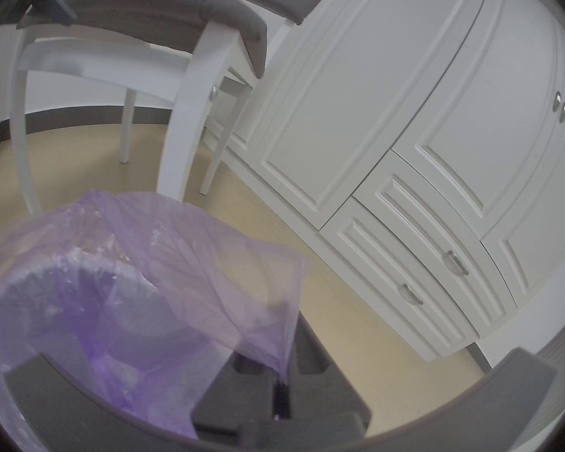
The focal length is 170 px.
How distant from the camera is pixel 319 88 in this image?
18.38 inches

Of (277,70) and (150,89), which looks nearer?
(150,89)

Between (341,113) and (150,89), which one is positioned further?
(341,113)

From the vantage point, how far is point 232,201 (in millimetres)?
637

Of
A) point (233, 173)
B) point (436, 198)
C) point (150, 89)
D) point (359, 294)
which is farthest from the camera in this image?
point (233, 173)

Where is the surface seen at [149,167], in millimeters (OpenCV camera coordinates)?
(-489, -212, 515)

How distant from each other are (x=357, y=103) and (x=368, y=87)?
64 millimetres

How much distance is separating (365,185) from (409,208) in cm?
15.0

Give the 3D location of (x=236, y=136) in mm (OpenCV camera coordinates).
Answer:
(-205, -399, 705)

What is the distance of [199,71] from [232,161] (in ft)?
2.384

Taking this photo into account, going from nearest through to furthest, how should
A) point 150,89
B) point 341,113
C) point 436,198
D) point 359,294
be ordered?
point 150,89 → point 436,198 → point 341,113 → point 359,294

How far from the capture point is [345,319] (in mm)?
509

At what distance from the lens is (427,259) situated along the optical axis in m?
0.443

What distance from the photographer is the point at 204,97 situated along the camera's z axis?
0.105m

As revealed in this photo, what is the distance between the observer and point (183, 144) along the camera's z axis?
0.412ft

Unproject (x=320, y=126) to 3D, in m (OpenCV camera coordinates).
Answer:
(0.128, -0.325, 0.511)

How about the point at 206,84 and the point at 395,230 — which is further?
the point at 395,230

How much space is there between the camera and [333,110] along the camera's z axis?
0.474 metres

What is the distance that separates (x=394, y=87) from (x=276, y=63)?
44.0 cm

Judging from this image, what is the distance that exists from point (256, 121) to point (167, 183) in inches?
24.11

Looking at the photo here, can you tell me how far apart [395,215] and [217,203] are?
0.585 meters

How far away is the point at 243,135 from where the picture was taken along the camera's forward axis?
2.238ft

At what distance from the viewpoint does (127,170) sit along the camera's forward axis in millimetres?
444
